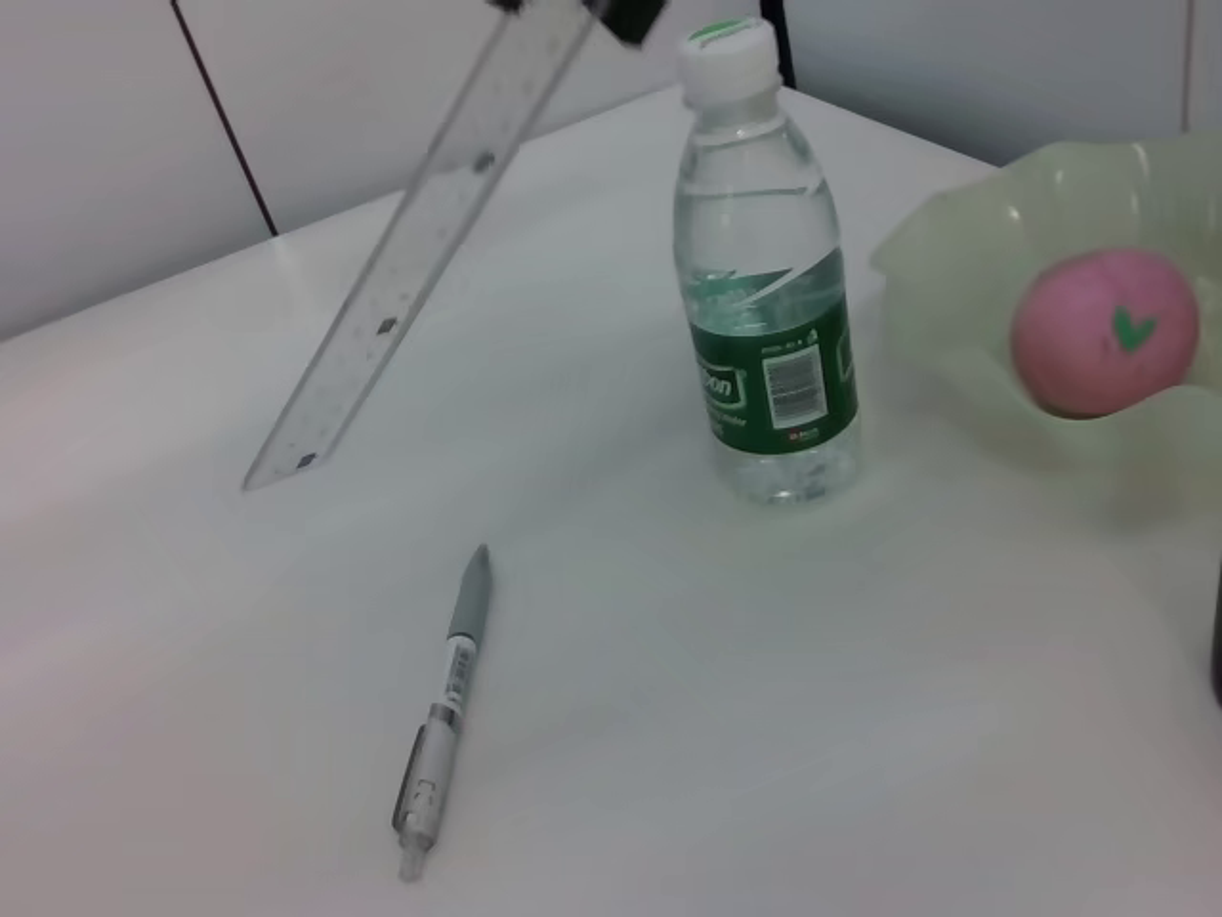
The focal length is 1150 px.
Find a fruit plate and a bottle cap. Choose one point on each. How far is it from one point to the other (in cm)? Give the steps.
Fruit plate: at (961, 262), depth ≈ 51.1 cm
Bottle cap: at (728, 58), depth ≈ 36.3 cm
Offset across the image ≈ 12.2 cm
Depth offset = 51.1 − 36.3 = 14.8 cm
Total distance = √(offset across the image² + depth offset²) = √(12.2² + 14.8²) = 19.2 cm
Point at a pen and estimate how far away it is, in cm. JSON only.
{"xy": [426, 782], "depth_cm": 36.8}
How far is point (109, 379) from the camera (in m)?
0.683
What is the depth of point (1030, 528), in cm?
41.5
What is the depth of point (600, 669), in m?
0.406
